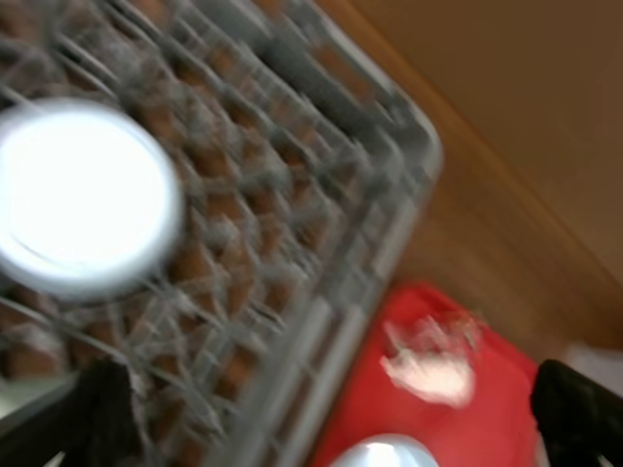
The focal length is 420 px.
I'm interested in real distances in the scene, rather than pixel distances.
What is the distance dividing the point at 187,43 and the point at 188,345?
24.2 cm

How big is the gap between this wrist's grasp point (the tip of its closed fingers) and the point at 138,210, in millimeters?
186

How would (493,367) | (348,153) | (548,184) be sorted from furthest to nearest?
1. (548,184)
2. (493,367)
3. (348,153)

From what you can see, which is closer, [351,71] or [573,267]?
[351,71]

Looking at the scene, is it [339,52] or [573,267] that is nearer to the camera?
[339,52]

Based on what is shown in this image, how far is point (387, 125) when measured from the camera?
361 mm

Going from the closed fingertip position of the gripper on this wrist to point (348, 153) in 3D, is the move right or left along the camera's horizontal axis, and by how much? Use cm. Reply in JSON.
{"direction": "right", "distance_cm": 3.2}

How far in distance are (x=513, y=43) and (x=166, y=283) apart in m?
0.382

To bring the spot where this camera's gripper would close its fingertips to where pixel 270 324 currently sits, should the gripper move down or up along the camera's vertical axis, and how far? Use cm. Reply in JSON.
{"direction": "down", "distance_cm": 4.5}

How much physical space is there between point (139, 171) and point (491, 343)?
0.430 metres

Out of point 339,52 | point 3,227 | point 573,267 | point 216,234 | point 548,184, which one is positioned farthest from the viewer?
point 573,267

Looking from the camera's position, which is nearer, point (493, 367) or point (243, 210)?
point (243, 210)

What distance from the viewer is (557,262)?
0.568m

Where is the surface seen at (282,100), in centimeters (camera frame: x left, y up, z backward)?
(2.6, 11.9, -37.7)

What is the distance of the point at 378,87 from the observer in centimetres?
32.9

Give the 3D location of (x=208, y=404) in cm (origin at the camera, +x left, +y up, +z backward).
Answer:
(8.2, -13.6, -33.8)

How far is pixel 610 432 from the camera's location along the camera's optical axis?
0.218 ft

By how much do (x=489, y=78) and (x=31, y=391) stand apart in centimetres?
47.3

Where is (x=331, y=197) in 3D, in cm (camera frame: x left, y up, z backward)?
(-1.9, 3.4, -39.8)

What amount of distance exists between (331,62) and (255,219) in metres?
0.143

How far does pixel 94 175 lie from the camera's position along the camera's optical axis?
9.25 inches

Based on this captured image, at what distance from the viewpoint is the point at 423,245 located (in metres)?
0.461

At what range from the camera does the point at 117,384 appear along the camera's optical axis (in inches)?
3.63

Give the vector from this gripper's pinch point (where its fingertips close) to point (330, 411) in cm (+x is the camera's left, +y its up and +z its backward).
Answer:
(-1.5, -13.4, -30.0)

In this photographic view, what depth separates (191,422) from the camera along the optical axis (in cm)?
33.2

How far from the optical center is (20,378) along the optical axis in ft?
0.942

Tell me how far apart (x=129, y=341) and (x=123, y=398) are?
0.240 m
